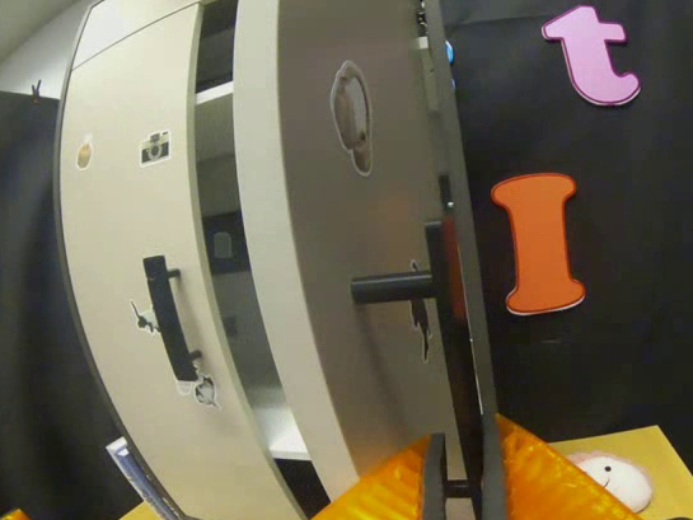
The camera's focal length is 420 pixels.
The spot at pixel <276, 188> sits 96 mm from the camera.
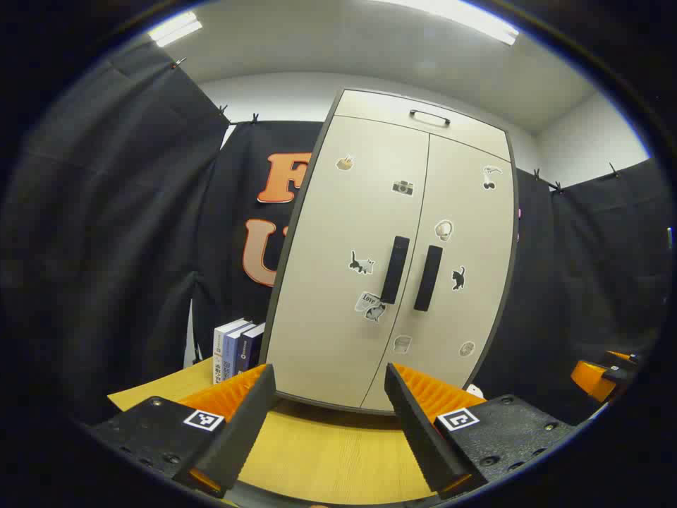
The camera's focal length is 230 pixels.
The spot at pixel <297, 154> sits 1009 mm from the camera.
